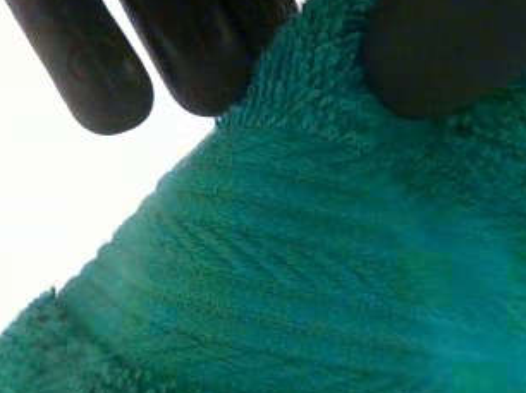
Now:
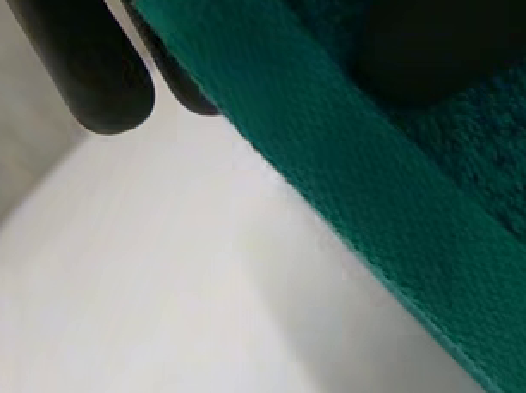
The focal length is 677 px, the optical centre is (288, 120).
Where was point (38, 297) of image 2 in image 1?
out of view
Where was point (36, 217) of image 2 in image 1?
out of view
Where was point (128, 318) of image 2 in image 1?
out of view
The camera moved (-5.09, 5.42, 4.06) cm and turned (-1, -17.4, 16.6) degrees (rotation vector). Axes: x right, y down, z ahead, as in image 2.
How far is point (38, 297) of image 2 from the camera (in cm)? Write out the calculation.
Match in image 1: out of view, so can't triangulate
Depth by eye ≈ 49.2 cm
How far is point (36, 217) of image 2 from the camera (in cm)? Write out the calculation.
Match in image 1: out of view, so can't triangulate
Depth by eye ≈ 62.0 cm
